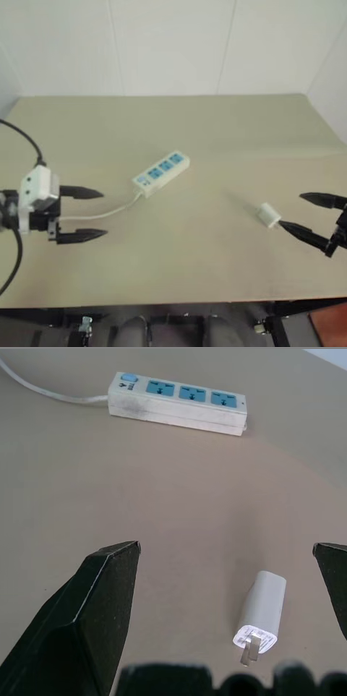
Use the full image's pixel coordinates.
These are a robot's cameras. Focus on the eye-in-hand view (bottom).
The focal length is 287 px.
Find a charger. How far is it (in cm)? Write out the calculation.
Location: (260, 611)
Edge pixels: (246, 665), (275, 574)
Size in the image = sqrt((275 - 246)^2 + (665 - 574)^2) = 96 px
True size: about 7.2 cm
Depth = focal length * true size / size in the image = 287 * 7.2 / 96 = 21.5 cm
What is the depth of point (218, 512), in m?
0.299
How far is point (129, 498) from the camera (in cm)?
28.6
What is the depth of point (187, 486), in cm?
31.3
